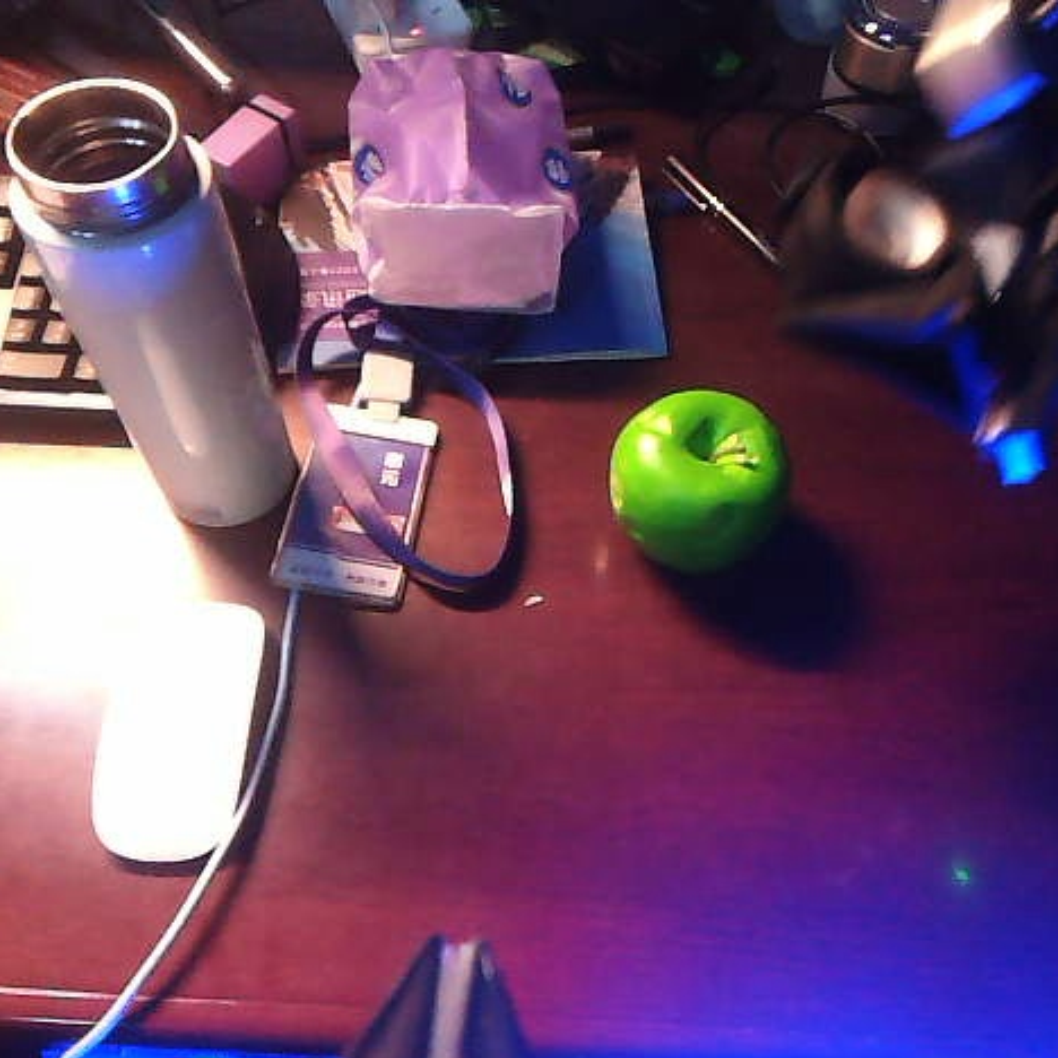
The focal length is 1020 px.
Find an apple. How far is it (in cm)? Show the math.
Position in the image: (699, 457)
Edges: (636, 540), (762, 414)
Size in the image = sqrt((762 - 636)^2 + (540 - 414)^2) = 178 px
Actual size ≈ 7.9 cm
Distance = focal length * actual size / size in the image = 1020 * 7.9 / 178 = 45.3 cm
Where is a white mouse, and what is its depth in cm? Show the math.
Position in the image: (186, 679)
Edges: (153, 861), (196, 604)
Size in the image = sqrt((196 - 153)^2 + (861 - 604)^2) = 261 px
Actual size ≈ 11.0 cm
Distance = focal length * actual size / size in the image = 1020 * 11.0 / 261 = 43.0 cm
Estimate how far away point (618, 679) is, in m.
0.46
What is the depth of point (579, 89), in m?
0.66
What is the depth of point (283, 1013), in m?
0.39
